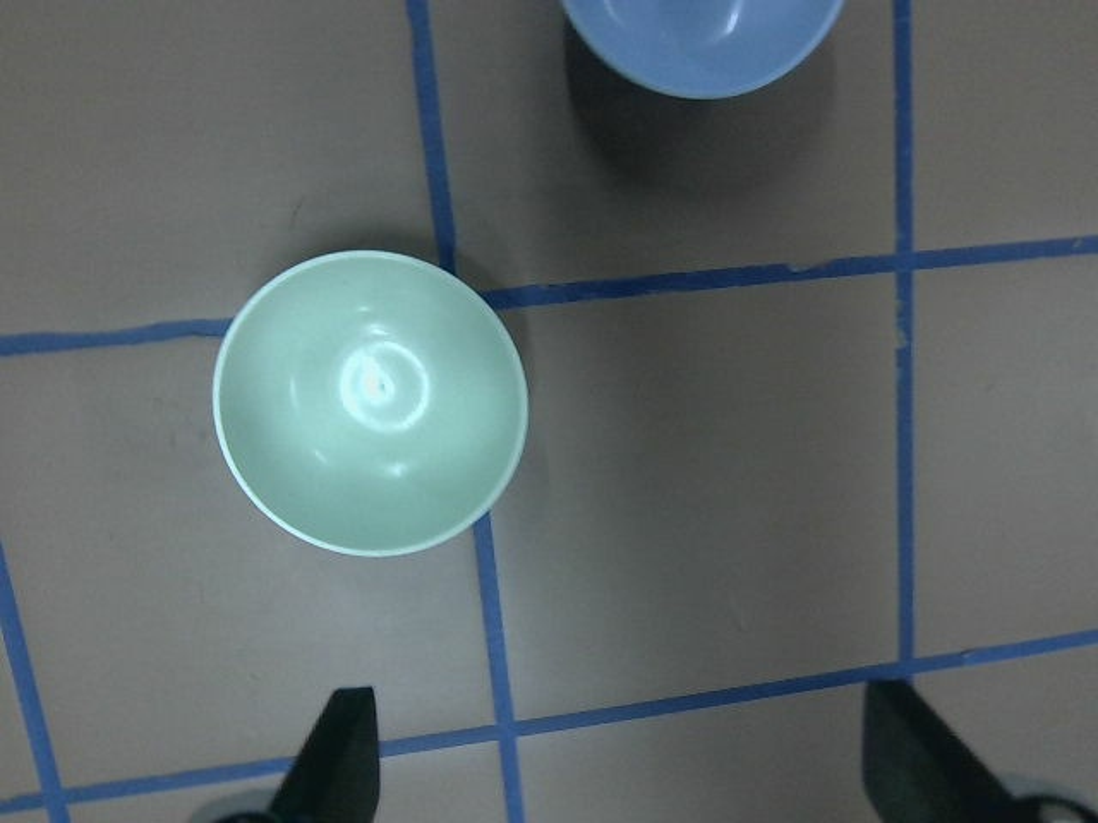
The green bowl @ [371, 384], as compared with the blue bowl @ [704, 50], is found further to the left in the image.
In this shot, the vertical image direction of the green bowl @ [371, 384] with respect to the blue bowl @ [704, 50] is down.
